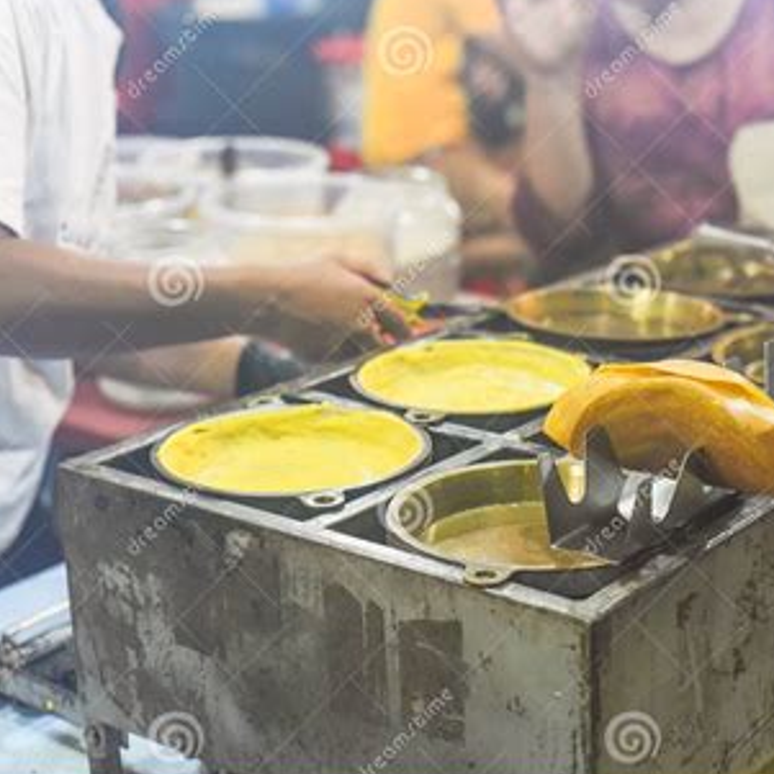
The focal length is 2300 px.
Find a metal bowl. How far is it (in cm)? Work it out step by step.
Location: (286, 448)
Opposite edges: (153, 459), (428, 446)
Apparent size = √((428 − 153)² + (459 − 446)²) = 275 px
Actual size ≈ 19.9 cm
Depth = focal length × actual size / apparent size = 2300 × 19.9 / 275 = 166.4 cm
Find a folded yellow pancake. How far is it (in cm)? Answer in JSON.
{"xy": [693, 423], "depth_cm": 147.2}
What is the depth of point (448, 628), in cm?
140.1
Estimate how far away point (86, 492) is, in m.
1.539
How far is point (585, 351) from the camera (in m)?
1.872
